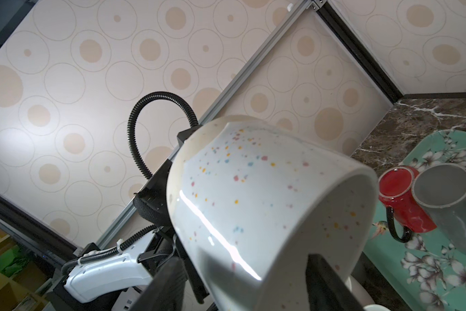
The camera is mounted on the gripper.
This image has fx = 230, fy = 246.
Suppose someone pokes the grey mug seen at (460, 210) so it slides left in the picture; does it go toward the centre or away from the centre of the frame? Toward the centre.
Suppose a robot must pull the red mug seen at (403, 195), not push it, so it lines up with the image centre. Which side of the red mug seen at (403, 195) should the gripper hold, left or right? Left.
